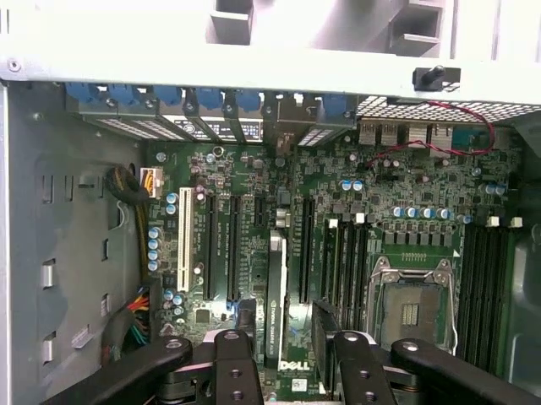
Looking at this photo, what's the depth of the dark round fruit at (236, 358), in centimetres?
not found
Give a pixel on the green motherboard, and its distance along the optical axis in centimetres.
(406, 176), 28.6 centimetres
